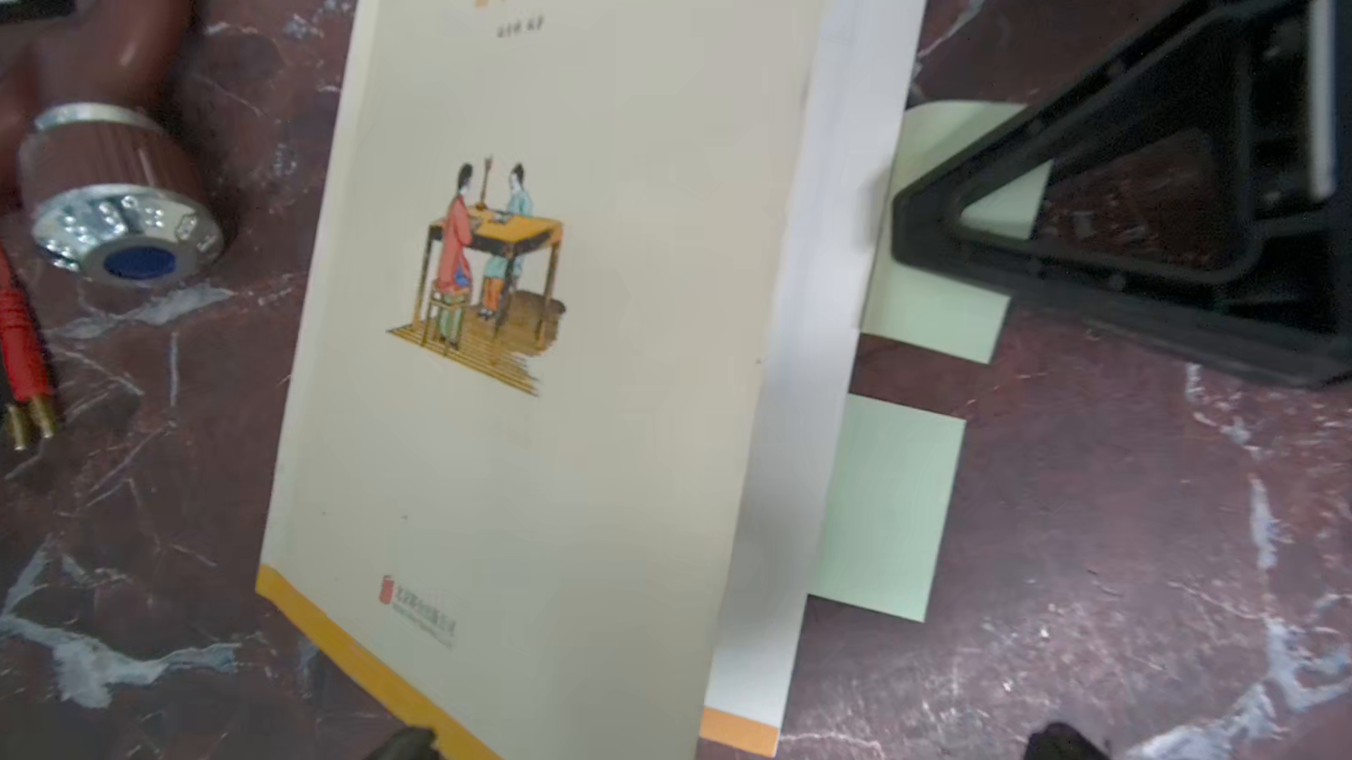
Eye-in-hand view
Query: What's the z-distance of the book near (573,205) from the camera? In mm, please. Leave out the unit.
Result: 134
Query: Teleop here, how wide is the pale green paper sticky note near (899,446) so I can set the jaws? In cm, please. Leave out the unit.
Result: 3.1
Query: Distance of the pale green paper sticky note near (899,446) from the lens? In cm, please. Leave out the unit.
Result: 16.2
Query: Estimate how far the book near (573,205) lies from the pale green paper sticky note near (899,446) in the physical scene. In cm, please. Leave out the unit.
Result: 9.8
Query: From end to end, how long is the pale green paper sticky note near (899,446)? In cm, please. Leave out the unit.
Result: 5.1
